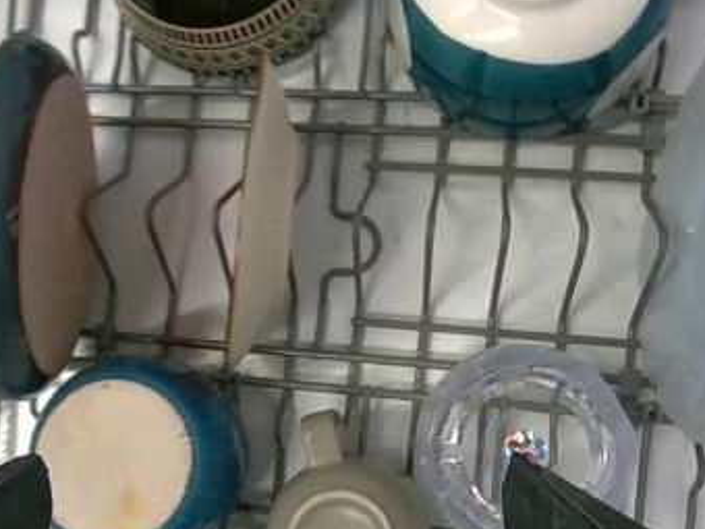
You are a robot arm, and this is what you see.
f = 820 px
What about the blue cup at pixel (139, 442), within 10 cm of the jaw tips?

No.

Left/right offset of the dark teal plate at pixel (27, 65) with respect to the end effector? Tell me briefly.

My estimate is 8.8 cm left.

